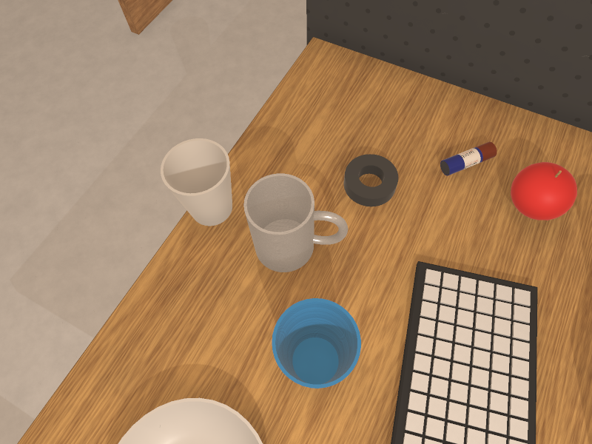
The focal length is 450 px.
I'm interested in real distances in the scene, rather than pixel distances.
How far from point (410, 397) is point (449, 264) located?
0.529 ft

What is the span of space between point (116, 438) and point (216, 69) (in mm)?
1701

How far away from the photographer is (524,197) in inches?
20.02

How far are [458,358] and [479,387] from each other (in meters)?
0.033

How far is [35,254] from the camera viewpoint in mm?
1526

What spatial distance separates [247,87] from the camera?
6.067 feet

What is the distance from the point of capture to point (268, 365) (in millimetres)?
472

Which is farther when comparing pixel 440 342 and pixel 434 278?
pixel 434 278

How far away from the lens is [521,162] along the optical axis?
0.580 metres

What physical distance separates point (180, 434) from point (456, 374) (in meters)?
0.279

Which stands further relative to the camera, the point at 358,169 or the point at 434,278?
the point at 358,169

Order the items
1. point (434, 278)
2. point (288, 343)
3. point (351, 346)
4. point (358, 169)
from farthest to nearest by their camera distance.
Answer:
point (358, 169) → point (434, 278) → point (288, 343) → point (351, 346)

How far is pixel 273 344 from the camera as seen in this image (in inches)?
15.32

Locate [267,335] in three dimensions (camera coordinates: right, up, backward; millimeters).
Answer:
(-31, -124, -487)

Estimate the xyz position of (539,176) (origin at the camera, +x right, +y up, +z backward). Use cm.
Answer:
(27.2, 5.1, -49.9)

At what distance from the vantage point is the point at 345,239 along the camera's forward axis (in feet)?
1.762

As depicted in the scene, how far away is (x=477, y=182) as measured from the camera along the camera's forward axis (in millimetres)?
568
